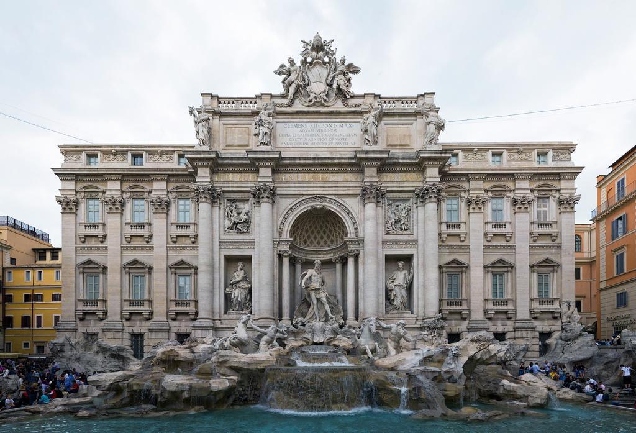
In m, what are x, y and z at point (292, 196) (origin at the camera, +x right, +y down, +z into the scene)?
(-1.51, -1.19, 29.28)

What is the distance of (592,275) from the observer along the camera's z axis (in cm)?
4772

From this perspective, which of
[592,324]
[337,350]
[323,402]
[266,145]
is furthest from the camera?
[592,324]

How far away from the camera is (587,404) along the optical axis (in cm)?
2153

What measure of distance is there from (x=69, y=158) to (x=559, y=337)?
3179 centimetres

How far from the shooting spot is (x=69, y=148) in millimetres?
30547

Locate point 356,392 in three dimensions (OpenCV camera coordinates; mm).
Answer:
(1633, 7394, 20500)

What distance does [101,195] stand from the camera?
99.9 ft

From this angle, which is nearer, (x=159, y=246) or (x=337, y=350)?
(x=337, y=350)

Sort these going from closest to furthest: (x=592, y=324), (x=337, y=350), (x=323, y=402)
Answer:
1. (x=323, y=402)
2. (x=337, y=350)
3. (x=592, y=324)

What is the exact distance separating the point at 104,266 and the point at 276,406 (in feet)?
51.7

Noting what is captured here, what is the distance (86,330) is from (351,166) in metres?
18.9

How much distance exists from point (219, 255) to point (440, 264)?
13354 millimetres

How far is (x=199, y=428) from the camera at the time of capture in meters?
17.3

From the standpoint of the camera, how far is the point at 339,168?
29.2 m

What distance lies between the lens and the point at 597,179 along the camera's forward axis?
132 feet

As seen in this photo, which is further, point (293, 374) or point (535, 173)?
point (535, 173)

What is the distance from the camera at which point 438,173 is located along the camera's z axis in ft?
95.0

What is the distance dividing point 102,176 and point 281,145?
1144 cm

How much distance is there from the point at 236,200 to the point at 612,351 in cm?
2239

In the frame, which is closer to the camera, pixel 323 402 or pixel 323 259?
pixel 323 402

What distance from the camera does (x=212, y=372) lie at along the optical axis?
2114cm

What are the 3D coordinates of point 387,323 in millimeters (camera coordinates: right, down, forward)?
(4060, 6207, 28312)
